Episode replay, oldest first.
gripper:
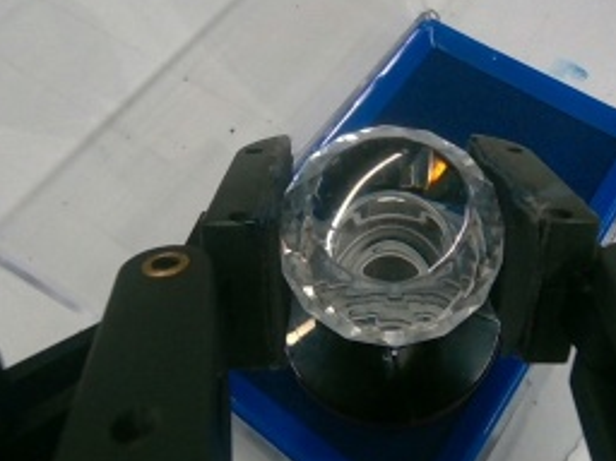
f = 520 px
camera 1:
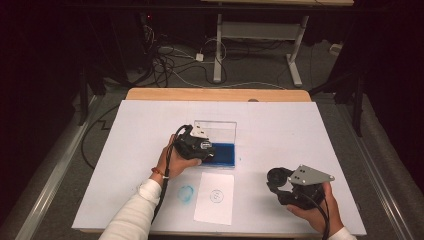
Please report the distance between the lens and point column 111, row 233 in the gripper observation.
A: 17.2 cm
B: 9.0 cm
A
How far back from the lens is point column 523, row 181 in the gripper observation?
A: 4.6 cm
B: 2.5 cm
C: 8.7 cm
C
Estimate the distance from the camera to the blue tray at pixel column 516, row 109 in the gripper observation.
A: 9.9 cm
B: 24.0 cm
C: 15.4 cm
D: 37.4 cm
C
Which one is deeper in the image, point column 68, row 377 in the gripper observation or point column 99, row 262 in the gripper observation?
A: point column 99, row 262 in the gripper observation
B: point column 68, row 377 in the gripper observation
A
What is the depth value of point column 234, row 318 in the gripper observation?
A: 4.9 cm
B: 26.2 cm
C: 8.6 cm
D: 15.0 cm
C
